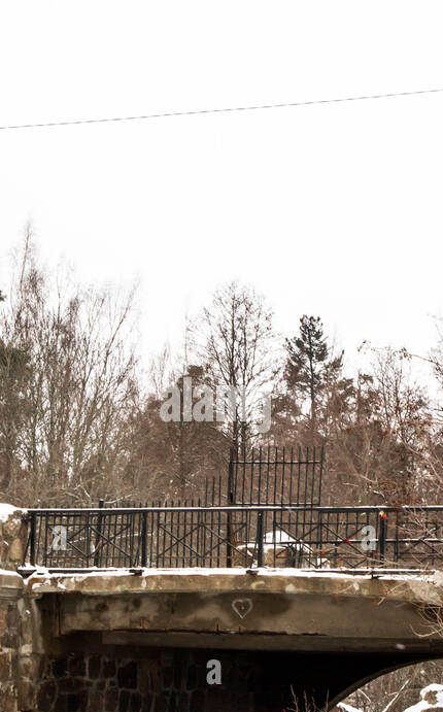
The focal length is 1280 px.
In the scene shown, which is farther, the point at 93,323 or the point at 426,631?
the point at 93,323

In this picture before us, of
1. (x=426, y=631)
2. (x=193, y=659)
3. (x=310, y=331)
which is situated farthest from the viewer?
(x=310, y=331)

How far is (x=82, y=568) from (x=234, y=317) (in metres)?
21.4

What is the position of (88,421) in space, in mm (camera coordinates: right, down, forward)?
(-3144, 1553, 30095)

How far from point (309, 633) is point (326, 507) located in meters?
1.63

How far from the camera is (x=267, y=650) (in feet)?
66.5

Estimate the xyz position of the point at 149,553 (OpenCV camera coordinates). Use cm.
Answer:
(-111, 307, 1972)

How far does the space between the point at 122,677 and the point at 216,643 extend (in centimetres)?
163

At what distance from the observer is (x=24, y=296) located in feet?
111

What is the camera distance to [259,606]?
1634cm

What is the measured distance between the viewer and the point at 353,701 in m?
32.1

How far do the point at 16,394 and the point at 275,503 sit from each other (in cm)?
1387

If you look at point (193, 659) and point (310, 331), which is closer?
point (193, 659)

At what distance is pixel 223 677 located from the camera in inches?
806

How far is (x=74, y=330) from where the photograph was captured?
107 ft

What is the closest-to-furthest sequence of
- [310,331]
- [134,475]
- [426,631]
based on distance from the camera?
[426,631]
[134,475]
[310,331]

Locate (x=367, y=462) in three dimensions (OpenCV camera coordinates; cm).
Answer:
(317, 230, 2772)

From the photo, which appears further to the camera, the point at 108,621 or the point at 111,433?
the point at 111,433

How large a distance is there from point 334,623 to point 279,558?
300cm

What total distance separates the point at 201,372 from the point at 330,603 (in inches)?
846

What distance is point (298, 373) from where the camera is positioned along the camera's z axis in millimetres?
46256

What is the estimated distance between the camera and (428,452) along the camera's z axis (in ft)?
43.9

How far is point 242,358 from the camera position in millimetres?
37545
